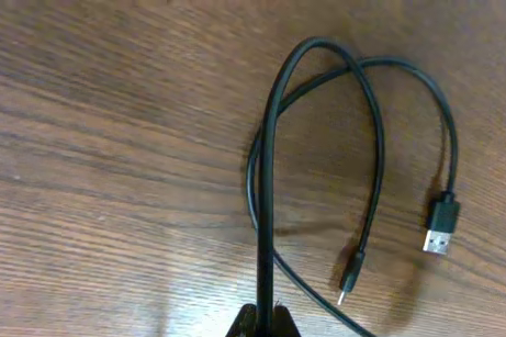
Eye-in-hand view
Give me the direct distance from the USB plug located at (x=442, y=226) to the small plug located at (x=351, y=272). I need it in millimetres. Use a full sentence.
Taking depth into account, the USB plug located at (x=442, y=226) and the small plug located at (x=351, y=272) are 61 mm apart.
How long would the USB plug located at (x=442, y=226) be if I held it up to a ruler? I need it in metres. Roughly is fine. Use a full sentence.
Measured along its longest side, the USB plug located at (x=442, y=226) is about 0.04 m.
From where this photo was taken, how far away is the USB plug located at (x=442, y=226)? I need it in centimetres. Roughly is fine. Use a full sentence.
Measured from the camera, the USB plug located at (x=442, y=226) is 20 cm away.
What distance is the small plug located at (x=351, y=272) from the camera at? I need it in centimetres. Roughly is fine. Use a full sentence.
The z-distance from the camera to the small plug located at (x=351, y=272) is 18 cm.
